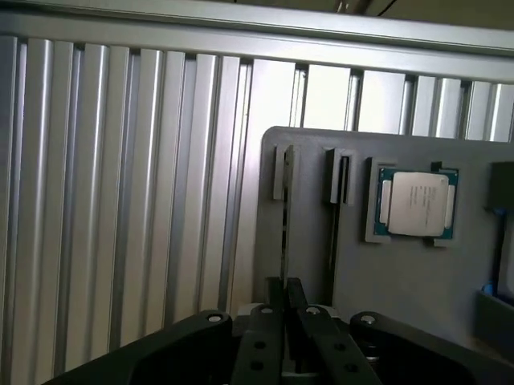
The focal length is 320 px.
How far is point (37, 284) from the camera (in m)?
0.231
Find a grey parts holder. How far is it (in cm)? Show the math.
Location: (422, 284)
Edge pixels: (259, 200), (494, 246)
Size in the image = √((494 - 259)² + (246 - 200)²) = 239 px
Real size ≈ 17.0 cm
Distance from the camera = focal length · real size / size in the image = 320 · 17.0 / 239 = 22.8 cm
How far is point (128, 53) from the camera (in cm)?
22.4
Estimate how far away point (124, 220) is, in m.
0.232
